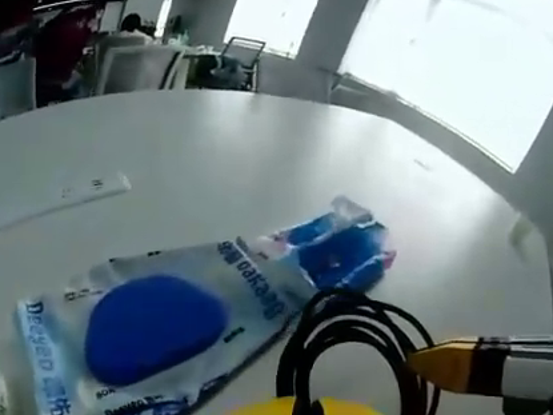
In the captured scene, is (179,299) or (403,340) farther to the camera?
(179,299)

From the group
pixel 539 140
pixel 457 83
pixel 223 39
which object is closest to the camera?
pixel 539 140

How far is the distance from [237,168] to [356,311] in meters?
0.324

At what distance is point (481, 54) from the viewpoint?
1.462m

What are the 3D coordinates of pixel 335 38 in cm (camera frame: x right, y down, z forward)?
(51.4, -180.9, 254.5)

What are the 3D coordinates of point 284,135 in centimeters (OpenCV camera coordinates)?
(1.3, -15.6, 60.1)

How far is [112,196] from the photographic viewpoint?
0.328 meters

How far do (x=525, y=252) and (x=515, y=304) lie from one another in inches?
11.52

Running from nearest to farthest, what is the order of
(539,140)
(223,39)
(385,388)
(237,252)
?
1. (385,388)
2. (237,252)
3. (539,140)
4. (223,39)

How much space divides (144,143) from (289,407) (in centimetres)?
49.1

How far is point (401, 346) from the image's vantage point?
14.1cm

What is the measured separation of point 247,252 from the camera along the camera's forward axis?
0.869 ft

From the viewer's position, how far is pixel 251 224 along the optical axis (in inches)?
12.87

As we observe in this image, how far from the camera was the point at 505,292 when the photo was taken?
0.326 meters

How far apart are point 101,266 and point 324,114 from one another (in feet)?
2.547

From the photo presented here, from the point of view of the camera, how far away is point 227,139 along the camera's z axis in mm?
526

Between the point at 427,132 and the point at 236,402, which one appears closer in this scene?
the point at 236,402

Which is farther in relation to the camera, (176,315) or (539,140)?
(539,140)

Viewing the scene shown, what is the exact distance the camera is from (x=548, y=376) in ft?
0.186

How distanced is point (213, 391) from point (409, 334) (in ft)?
0.630

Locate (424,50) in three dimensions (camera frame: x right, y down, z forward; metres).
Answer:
(1.128, -1.395, 1.871)

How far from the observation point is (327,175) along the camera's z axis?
47.8cm

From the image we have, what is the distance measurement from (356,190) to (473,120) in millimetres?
1880
